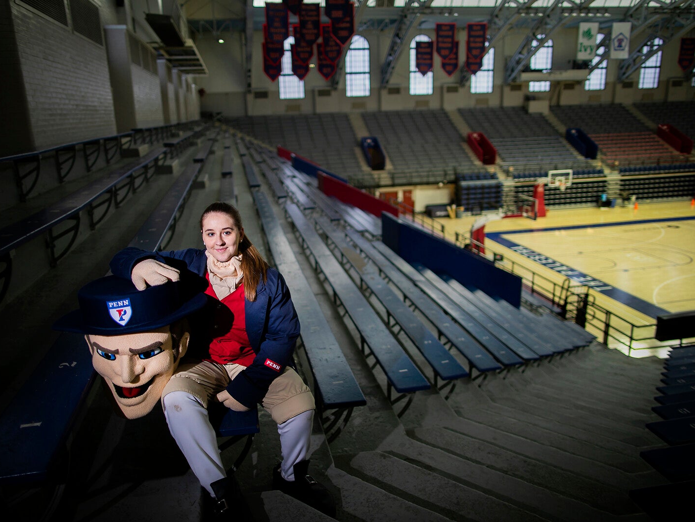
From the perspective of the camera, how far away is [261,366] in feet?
7.48

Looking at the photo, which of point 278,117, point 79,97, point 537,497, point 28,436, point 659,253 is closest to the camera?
point 28,436

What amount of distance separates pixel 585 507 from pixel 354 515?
51.7 inches

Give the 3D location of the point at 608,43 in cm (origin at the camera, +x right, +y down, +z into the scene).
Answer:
(1524, -1271, 2804)

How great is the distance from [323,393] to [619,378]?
5.24 meters

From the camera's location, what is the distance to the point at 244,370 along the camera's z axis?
7.54 feet

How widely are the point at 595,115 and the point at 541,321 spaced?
2905 cm

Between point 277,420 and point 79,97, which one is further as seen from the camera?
point 79,97

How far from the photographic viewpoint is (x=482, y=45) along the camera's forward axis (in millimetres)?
22394

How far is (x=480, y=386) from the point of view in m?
4.95

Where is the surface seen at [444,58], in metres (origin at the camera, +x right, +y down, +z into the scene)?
(4.48, -9.39, 22.00)

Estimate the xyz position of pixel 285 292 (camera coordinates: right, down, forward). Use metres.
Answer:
(-0.32, 0.16, 2.40)

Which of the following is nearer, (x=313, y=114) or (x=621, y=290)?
(x=621, y=290)

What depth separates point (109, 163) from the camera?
801cm

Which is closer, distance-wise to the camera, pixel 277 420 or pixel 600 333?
pixel 277 420

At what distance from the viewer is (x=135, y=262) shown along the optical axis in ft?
6.65

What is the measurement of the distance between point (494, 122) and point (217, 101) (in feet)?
57.8

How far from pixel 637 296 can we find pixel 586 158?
63.2ft

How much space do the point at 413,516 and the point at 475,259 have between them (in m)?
7.47

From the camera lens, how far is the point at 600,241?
60.7 feet

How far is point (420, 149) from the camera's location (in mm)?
27538

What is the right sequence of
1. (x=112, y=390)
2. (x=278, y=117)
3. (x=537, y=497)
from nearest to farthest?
1. (x=112, y=390)
2. (x=537, y=497)
3. (x=278, y=117)

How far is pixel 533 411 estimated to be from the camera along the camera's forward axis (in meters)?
4.56
